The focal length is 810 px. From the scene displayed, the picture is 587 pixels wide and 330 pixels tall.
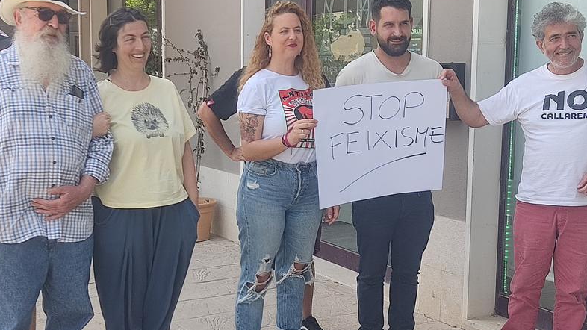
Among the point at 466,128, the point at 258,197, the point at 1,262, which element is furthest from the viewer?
the point at 466,128

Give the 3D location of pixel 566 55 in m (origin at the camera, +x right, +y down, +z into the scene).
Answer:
(1.26, -0.51, 3.87)

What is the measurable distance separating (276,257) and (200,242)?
12.0 feet

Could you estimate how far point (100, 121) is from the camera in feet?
10.9

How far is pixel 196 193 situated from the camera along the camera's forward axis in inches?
148

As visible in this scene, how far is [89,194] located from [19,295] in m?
0.49

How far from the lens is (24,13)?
127 inches

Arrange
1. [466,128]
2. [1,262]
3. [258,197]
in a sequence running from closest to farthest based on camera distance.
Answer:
[1,262] < [258,197] < [466,128]

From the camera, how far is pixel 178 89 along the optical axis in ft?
27.2

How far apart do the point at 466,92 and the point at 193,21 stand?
3.94m

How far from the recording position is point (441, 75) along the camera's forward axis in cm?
407

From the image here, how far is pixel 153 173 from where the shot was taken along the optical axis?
3.45m

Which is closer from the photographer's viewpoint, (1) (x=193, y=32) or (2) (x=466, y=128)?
(2) (x=466, y=128)

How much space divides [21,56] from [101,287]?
42.4 inches

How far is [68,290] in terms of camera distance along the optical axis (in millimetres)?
3315

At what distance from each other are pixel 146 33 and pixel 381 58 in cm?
124

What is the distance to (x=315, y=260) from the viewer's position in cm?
648

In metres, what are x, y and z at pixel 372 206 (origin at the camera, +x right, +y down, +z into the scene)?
(0.40, 0.21, 4.13)

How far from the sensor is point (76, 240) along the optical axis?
3266mm

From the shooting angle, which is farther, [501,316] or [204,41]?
[204,41]

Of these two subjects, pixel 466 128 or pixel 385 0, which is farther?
pixel 466 128

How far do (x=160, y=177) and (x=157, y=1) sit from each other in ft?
21.3

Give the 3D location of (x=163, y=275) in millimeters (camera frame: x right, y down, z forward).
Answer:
(-582, 495, 3598)
